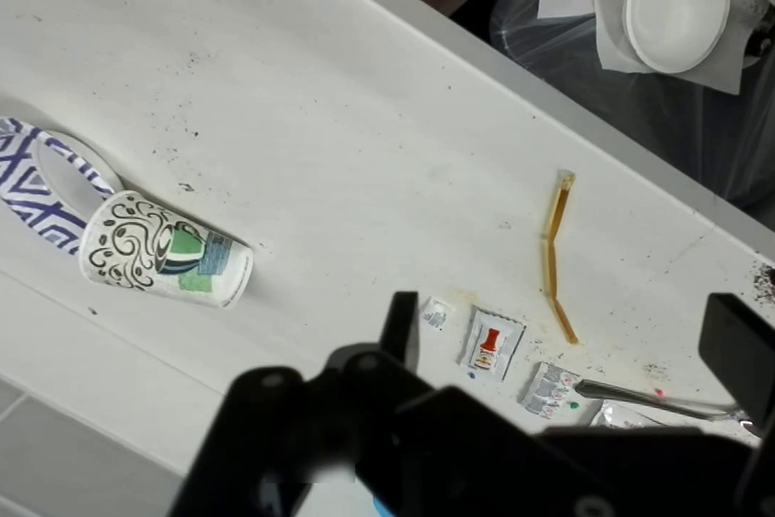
the paper cup @ (166, 252) measured width (cm) = 8
the sauce packet @ (491, 347) or the bent brown strip @ (551, 266) in front = bent brown strip
